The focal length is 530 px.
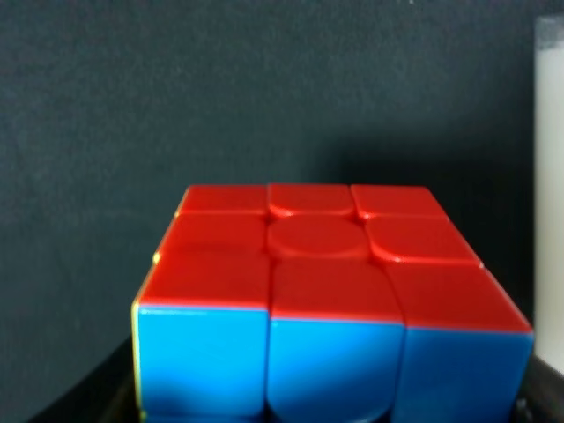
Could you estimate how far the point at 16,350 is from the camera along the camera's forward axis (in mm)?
264

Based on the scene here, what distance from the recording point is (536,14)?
9.12 inches

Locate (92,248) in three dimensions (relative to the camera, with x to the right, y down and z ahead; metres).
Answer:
(-0.089, 0.019, 0.254)

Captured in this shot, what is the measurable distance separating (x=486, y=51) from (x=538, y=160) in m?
0.05

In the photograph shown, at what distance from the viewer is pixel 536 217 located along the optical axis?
233 millimetres

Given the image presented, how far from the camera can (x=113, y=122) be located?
0.24 metres

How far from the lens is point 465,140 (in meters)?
0.24

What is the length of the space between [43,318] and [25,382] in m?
0.04

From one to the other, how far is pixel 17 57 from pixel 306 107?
0.13m

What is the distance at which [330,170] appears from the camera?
24.7 cm

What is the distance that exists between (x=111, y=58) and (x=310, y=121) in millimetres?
91

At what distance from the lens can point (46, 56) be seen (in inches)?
9.26

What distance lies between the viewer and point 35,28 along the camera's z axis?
0.763ft

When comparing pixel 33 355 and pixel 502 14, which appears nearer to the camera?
pixel 502 14

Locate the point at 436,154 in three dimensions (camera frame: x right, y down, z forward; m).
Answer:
(0.071, -0.025, 0.246)

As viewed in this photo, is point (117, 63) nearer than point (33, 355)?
Yes

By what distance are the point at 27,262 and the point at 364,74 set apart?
178mm

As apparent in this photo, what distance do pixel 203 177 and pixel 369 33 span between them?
0.10m

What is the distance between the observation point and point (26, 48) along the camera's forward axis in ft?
0.77

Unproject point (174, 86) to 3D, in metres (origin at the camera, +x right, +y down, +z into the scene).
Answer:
(-0.047, -0.054, 0.238)
